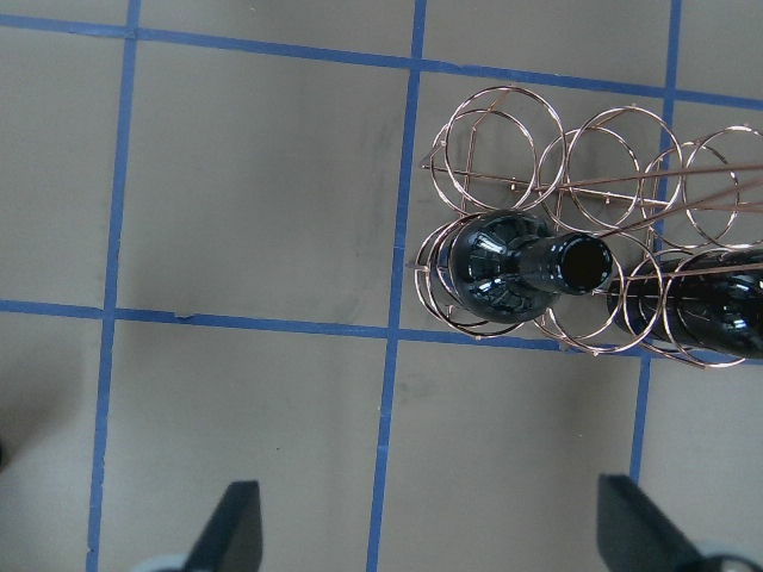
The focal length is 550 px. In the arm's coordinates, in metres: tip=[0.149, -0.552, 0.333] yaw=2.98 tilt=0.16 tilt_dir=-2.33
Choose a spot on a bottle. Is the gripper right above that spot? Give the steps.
Bottle: at (507, 268)
Spot straight below the gripper: (365, 359)
Error right in the picture ≈ 0.072 m
Error up in the picture ≈ 0.069 m
Picture right, in the arm's axes = (cos(yaw), sin(yaw)) = (cos(2.98), sin(2.98)) = (-0.987, 0.161)
Picture up, in the arm's axes = (-sin(yaw), cos(yaw)) = (-0.161, -0.987)
Move = error right × picture right + error up × picture up = 0.072 × (-0.987, 0.161) + 0.069 × (-0.161, -0.987) = (-0.082, -0.057) m
New position = tip + move = (0.149, -0.552) + (-0.082, -0.057) = (0.067, -0.609) m
Length of the move = √((-0.082)² + (-0.057)²) = 0.100 m
Lined up (within 0.02 m)? 0.100 ≥ 0.02, so no
